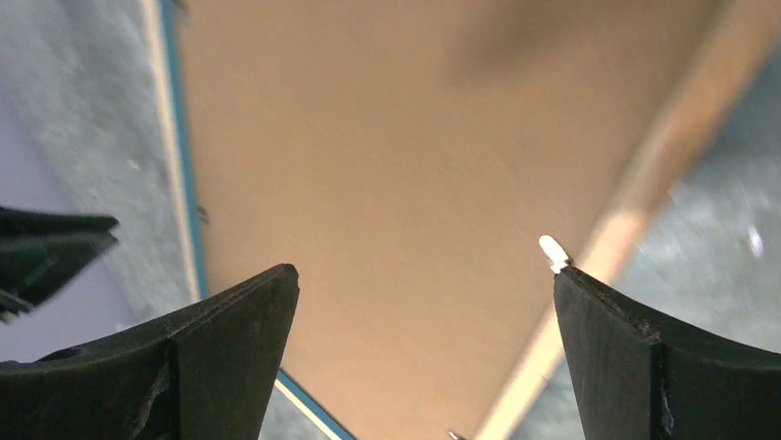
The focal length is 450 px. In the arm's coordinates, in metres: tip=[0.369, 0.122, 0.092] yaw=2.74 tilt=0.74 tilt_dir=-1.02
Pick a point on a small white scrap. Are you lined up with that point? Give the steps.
Small white scrap: pixel (547, 245)
Spot straight below the gripper: (533, 194)
Offset right in the picture ≈ 0.010 m
Offset up in the picture ≈ -0.024 m
Picture right, in the arm's axes = (cos(yaw), sin(yaw)) = (cos(2.74), sin(2.74)) = (-0.920, 0.391)
Picture up, in the arm's axes = (-sin(yaw), cos(yaw)) = (-0.391, -0.920)
Move = offset right × picture right + offset up × picture up = 0.010 × (-0.920, 0.391) + (-0.024) × (-0.391, -0.920) = (0.000, 0.026) m
New position = tip + move = (0.369, 0.122) + (0.000, 0.026) = (0.369, 0.148) m
Length of the move = √(0.000² + 0.026²) = 0.026 m
Lined up (within 0.02 m)? 0.026 ≥ 0.02, so no
